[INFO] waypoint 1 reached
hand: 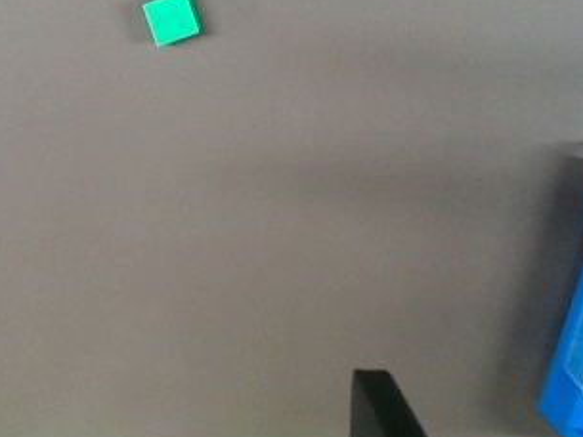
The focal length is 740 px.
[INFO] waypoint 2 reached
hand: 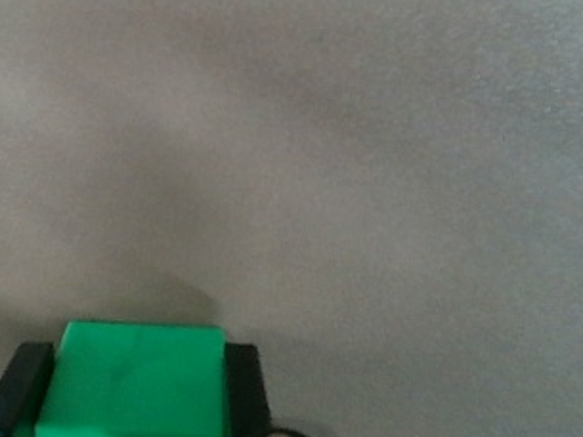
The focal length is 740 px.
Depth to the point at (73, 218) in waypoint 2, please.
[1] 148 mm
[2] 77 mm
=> [1]
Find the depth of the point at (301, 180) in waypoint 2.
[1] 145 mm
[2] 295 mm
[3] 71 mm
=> [1]
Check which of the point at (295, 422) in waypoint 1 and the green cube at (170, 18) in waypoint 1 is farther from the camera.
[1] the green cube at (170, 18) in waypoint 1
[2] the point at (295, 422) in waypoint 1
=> [2]
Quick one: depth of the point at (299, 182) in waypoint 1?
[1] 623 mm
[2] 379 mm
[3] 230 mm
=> [1]
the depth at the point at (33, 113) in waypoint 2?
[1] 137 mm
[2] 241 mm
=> [1]
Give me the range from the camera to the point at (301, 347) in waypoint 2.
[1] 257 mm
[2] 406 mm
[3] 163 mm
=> [3]
